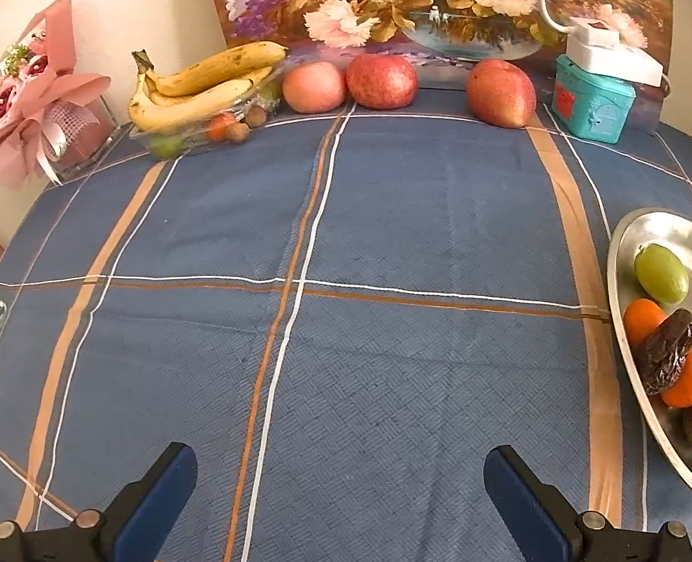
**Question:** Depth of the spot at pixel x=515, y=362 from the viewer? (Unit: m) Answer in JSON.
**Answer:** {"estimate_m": 0.180}

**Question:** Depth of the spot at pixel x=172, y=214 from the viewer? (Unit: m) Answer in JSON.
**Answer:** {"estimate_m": 0.308}

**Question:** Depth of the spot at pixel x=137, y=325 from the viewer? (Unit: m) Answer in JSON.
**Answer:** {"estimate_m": 0.238}

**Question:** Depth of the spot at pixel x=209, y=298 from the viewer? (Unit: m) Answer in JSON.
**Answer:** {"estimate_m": 0.239}

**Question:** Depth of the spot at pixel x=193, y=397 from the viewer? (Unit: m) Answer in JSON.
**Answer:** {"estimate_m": 0.197}

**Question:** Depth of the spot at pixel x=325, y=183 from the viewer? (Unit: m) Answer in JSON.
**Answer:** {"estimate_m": 0.287}

